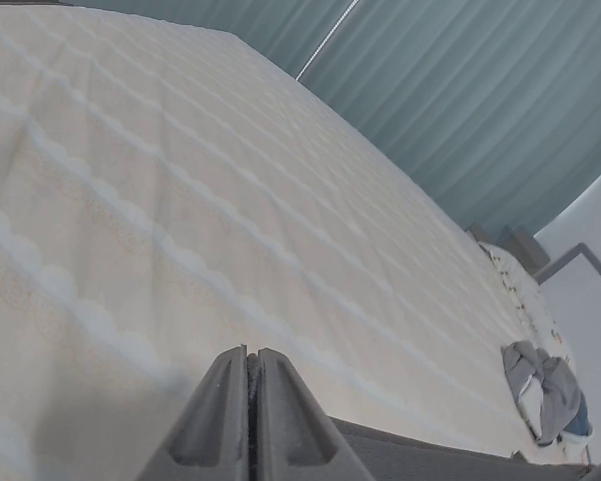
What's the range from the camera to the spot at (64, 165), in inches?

~6.3 inches

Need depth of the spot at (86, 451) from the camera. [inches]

~3.6 inches

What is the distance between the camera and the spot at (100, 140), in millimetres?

~198 millimetres

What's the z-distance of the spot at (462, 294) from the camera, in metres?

~0.608 metres

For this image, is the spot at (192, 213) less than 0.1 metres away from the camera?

no

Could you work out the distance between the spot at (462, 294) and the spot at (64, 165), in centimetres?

~72.1 centimetres

